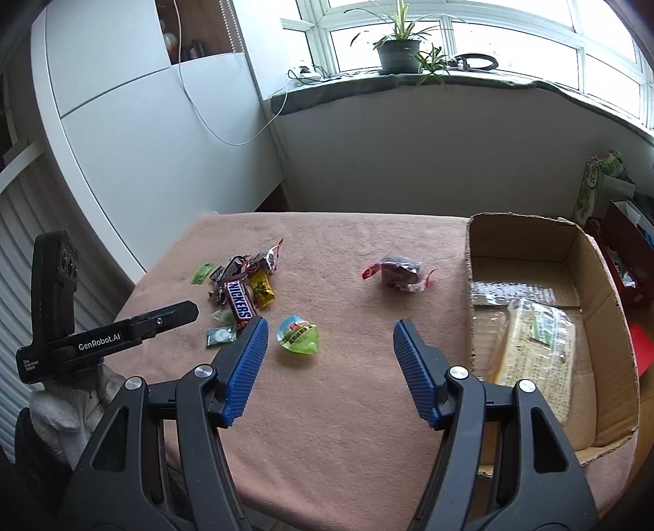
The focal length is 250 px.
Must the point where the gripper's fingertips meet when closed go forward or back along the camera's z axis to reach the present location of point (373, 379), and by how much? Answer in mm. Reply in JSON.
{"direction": "forward", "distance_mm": 78}

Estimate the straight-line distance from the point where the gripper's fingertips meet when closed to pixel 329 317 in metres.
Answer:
0.145

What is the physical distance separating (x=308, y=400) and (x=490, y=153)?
771 mm

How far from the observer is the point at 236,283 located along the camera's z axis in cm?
28.8

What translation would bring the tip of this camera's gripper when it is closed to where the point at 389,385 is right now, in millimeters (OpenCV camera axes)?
(53, 77, 70)

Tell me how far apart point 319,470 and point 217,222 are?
1.590 ft

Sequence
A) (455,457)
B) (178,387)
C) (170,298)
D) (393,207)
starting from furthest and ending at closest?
(393,207) → (170,298) → (178,387) → (455,457)

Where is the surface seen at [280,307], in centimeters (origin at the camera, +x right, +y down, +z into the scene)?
(-5.7, 5.9, 29.6)

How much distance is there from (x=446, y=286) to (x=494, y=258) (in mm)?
80

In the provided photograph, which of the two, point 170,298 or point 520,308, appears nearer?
point 520,308

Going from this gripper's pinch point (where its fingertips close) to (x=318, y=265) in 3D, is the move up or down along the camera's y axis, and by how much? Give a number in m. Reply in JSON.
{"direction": "up", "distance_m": 0.027}

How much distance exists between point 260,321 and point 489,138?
76.9 centimetres

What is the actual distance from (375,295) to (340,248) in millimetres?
96

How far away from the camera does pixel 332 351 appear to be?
0.239 meters

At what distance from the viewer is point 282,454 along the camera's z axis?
167 millimetres

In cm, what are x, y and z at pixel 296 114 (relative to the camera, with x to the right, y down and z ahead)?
(-10.1, -46.3, 71.6)

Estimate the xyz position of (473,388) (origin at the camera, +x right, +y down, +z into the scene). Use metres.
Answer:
(0.047, 0.042, 0.064)

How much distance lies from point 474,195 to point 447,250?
0.548 meters

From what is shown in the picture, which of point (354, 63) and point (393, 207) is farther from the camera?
point (354, 63)

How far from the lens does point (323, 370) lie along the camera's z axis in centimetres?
22.5

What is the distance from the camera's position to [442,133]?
611mm

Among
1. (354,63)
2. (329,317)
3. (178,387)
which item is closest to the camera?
(178,387)

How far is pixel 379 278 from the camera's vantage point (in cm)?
29.6

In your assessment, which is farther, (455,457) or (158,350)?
(158,350)

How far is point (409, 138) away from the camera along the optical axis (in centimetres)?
65.8

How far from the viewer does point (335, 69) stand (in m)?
1.165

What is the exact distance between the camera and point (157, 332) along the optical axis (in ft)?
0.501
